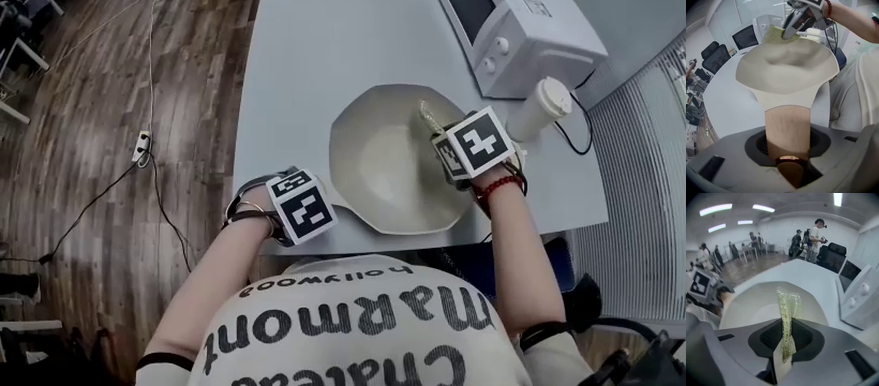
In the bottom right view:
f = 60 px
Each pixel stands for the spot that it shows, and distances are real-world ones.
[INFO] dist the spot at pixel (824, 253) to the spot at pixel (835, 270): 39.3 centimetres.
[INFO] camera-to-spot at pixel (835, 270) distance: 74.0 centimetres.
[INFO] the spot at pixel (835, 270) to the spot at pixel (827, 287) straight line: 80.1 centimetres.
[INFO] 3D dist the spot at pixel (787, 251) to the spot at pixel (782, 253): 54.2 centimetres.
